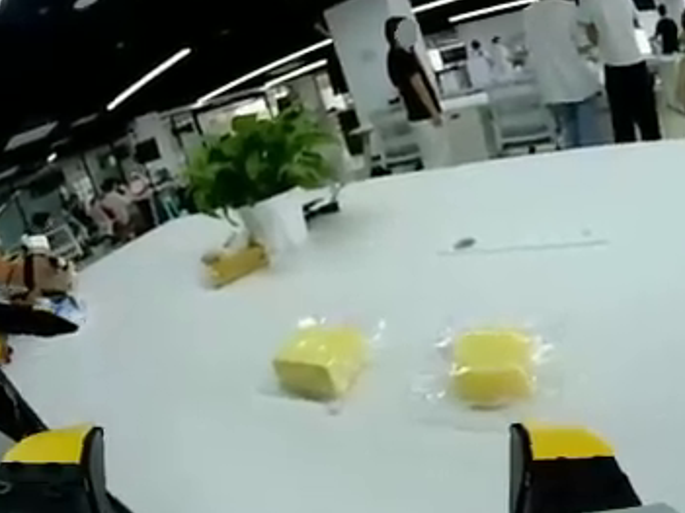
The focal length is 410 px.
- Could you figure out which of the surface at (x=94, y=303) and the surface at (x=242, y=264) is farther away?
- The more distant is the surface at (x=94, y=303).
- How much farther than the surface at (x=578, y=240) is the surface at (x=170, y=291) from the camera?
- Around 38.1 centimeters deeper.
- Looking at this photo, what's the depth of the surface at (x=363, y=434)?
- Roughly 36.6 centimeters.
